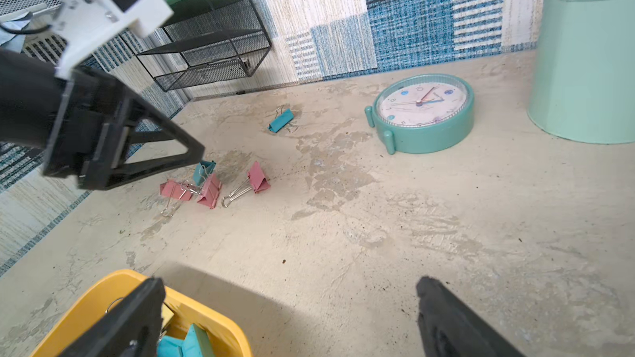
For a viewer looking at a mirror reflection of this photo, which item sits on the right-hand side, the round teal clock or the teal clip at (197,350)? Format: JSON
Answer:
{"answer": "the teal clip"}
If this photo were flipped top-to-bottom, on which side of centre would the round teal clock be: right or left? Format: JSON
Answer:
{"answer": "right"}
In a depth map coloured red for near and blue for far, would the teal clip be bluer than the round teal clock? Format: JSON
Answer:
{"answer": "no"}
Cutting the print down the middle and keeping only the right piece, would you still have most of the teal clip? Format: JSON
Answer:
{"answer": "no"}
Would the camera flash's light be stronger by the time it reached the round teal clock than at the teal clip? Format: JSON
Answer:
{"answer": "no"}
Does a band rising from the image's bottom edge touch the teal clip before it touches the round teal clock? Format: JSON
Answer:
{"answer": "yes"}
